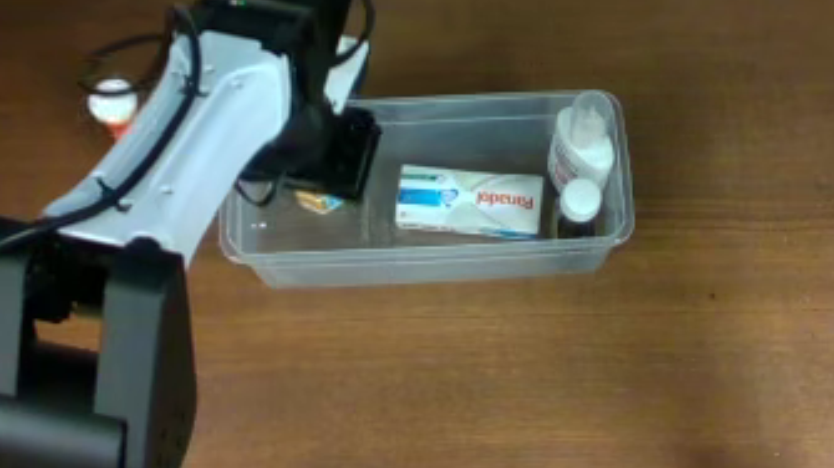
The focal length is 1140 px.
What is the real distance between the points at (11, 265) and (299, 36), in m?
0.23
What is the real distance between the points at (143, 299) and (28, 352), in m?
0.08
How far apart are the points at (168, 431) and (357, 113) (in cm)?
36.2
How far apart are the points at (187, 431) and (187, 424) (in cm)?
0.5
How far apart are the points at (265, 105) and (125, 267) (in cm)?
16.3
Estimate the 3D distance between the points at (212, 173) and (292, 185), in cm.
25.7
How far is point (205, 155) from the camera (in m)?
0.56
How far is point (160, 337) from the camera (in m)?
0.48
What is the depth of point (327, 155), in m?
0.82
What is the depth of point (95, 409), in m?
0.51
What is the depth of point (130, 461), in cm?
49.9
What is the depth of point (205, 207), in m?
0.57
